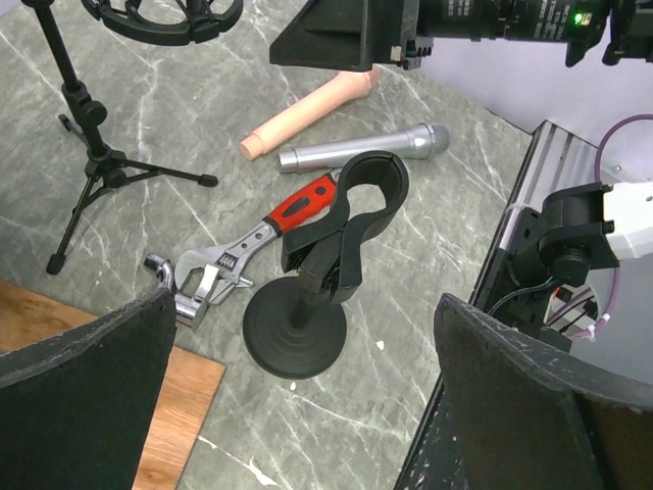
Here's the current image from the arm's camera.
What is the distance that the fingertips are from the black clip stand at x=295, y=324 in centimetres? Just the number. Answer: 31.0
